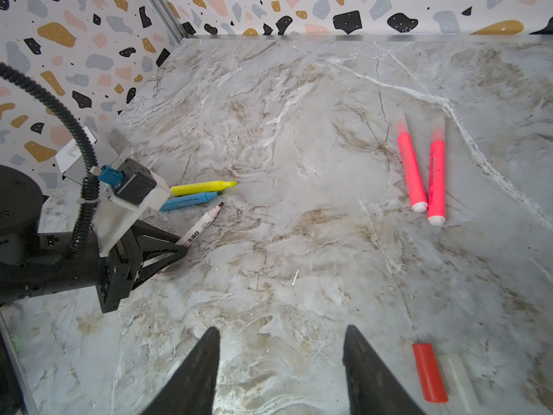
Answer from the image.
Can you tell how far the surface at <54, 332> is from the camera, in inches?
14.4
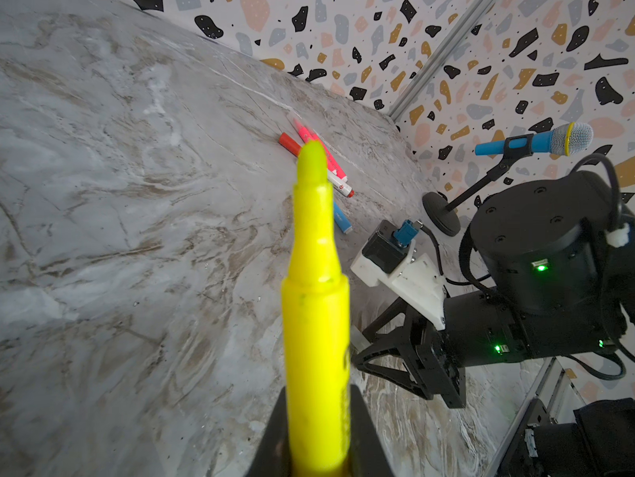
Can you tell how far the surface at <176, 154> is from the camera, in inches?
12.1
